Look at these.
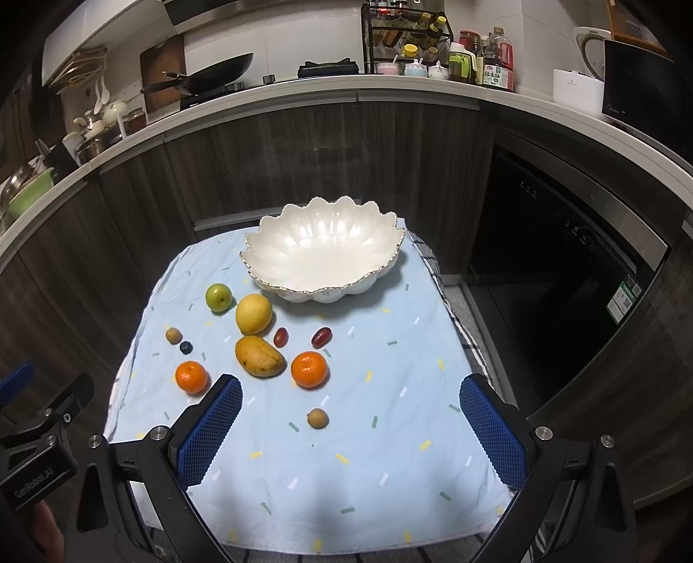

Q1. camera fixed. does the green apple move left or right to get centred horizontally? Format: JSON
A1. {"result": "right"}

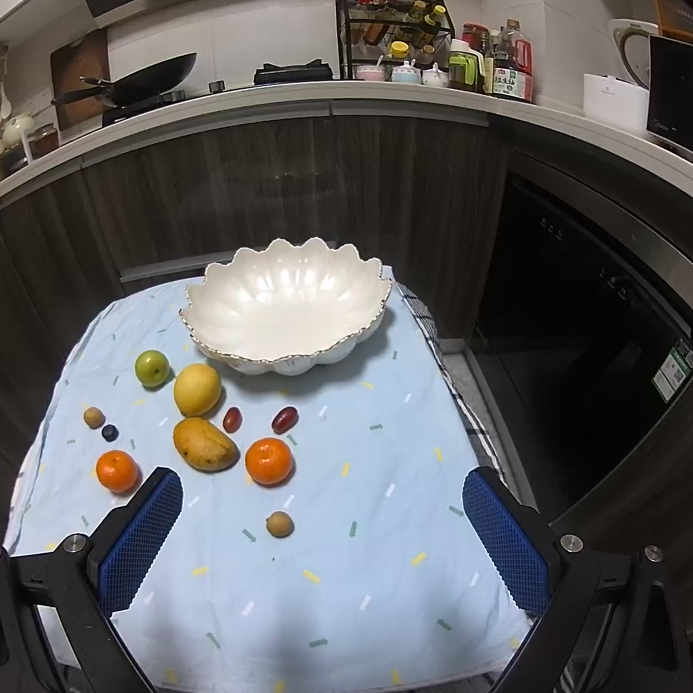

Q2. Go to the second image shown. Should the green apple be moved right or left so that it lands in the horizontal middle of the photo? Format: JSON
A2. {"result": "right"}

